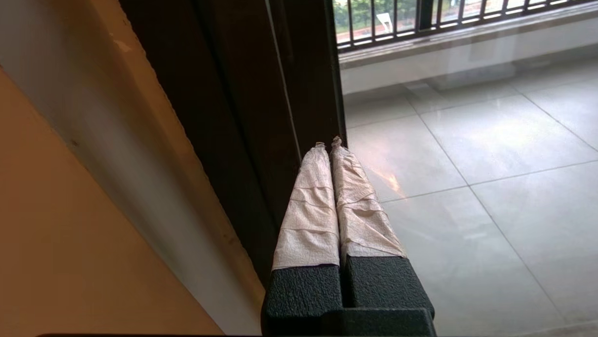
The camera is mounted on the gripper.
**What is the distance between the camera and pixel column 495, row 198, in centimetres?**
126.2 cm

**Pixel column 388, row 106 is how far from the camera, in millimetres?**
1790 mm

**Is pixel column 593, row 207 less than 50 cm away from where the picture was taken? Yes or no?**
no

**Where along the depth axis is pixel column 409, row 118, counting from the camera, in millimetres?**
1693 mm

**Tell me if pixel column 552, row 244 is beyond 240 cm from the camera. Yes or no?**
no

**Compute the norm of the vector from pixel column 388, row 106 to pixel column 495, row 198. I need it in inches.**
30.0 in

